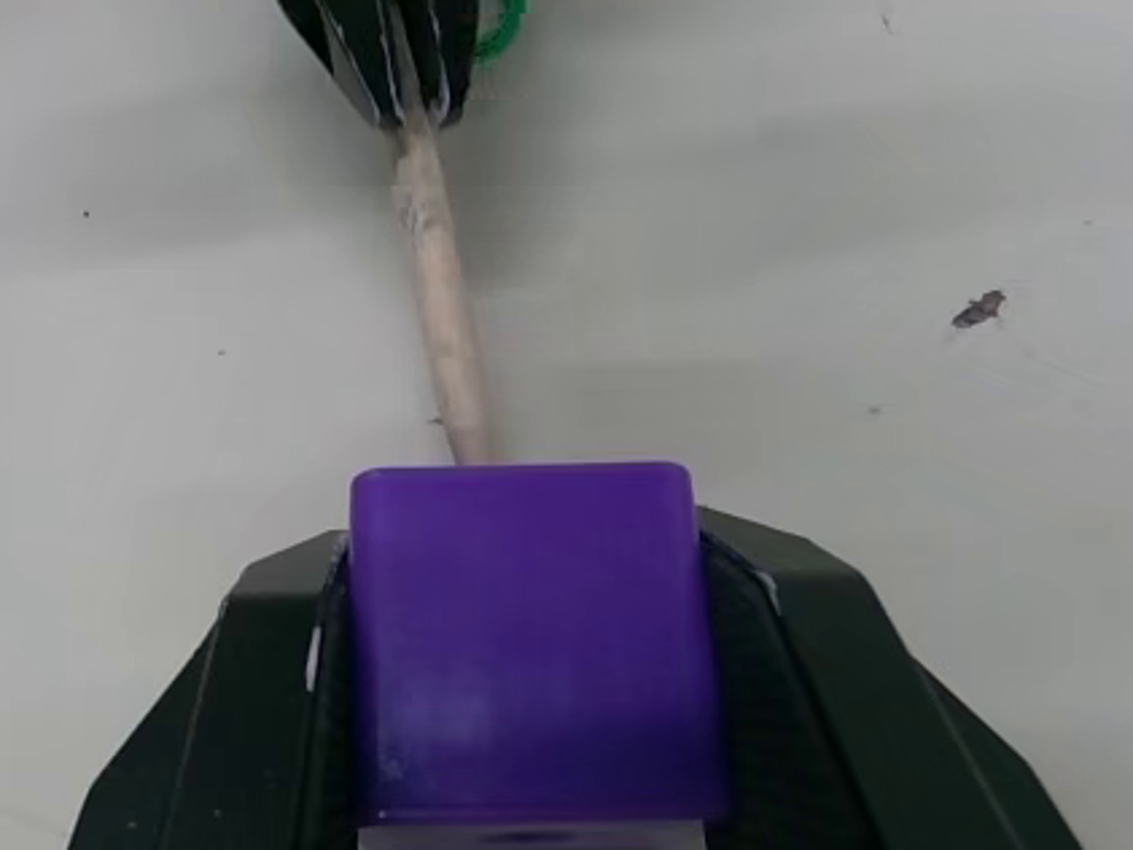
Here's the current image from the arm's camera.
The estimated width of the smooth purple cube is 27 millimeters.
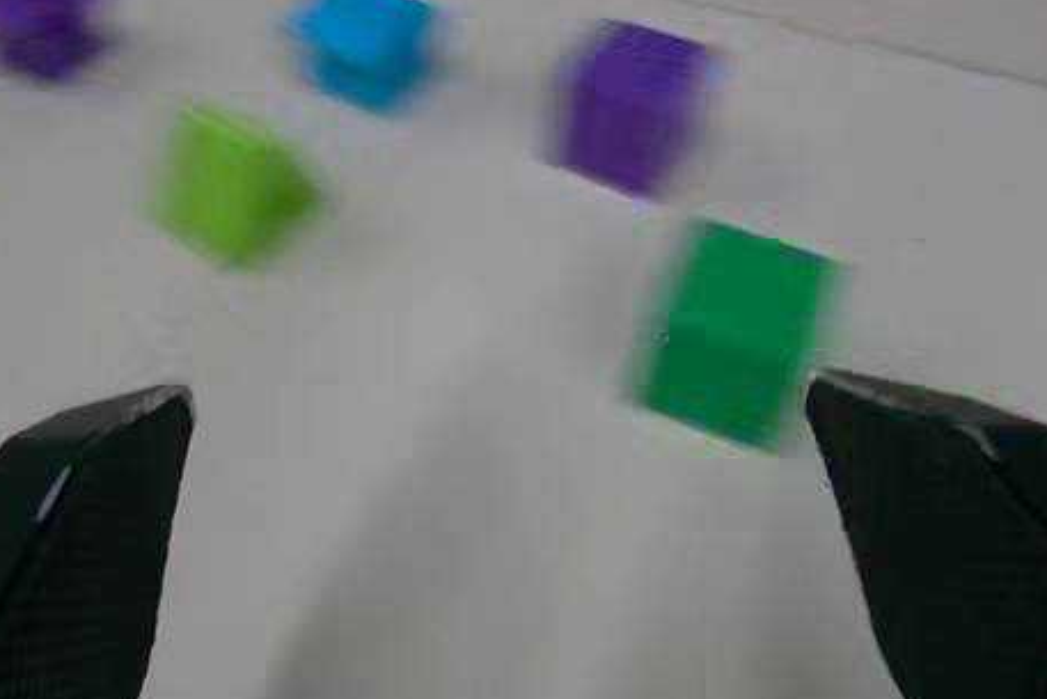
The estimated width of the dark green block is 30 millimeters.
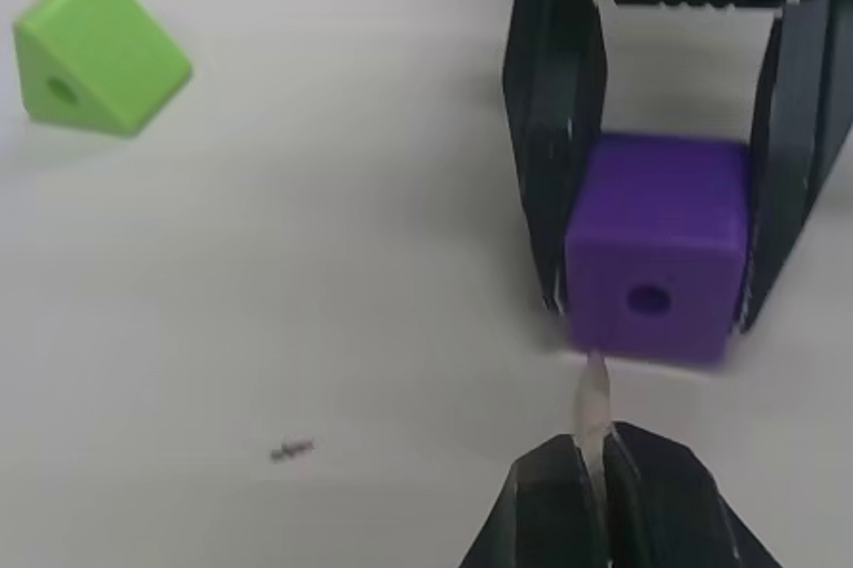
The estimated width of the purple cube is 29 millimeters.
